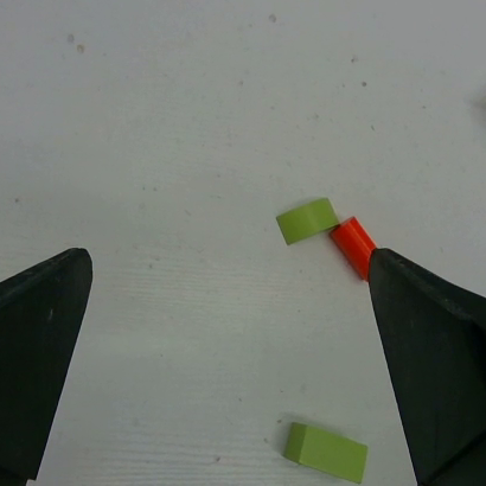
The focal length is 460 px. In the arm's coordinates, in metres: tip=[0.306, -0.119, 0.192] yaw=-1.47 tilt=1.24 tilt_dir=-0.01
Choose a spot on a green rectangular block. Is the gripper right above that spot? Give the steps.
Green rectangular block: pixel (312, 447)
Spot straight below the gripper: (150, 340)
Error right in the picture: about 0.112 m
Error up in the picture: about -0.069 m
Picture right, in the arm's axes = (cos(yaw), sin(yaw)) = (cos(-1.47), sin(-1.47)) = (0.101, -0.995)
Picture up, in the arm's axes = (-sin(yaw), cos(yaw)) = (0.995, 0.101)
Move = error right * picture right + error up * picture up = 0.112 * (0.101, -0.995) + (-0.069) * (0.995, 0.101) = (-0.057, -0.118) m
New position = tip + move = (0.306, -0.119) + (-0.057, -0.118) = (0.249, -0.237) m
Distance to move = sqrt((-0.057)^2 + (-0.118)^2) = 0.131 m
Lined up (within 0.02 m)? 0.131 >= 0.02, so no
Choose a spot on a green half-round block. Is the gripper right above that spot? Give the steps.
Green half-round block: pixel (312, 218)
Spot straight below the gripper: (150, 340)
Error right in the picture: about 0.119 m
Error up in the picture: about 0.096 m
Picture right, in the arm's axes = (cos(yaw), sin(yaw)) = (cos(-1.47), sin(-1.47)) = (0.101, -0.995)
Picture up, in the arm's axes = (-sin(yaw), cos(yaw)) = (0.995, 0.101)
Move = error right * picture right + error up * picture up = 0.119 * (0.101, -0.995) + 0.096 * (0.995, 0.101) = (0.108, -0.109) m
New position = tip + move = (0.306, -0.119) + (0.108, -0.109) = (0.414, -0.228) m
Distance to move = sqrt(0.108^2 + (-0.109)^2) = 0.153 m
Lined up (within 0.02 m)? 0.153 >= 0.02, so no
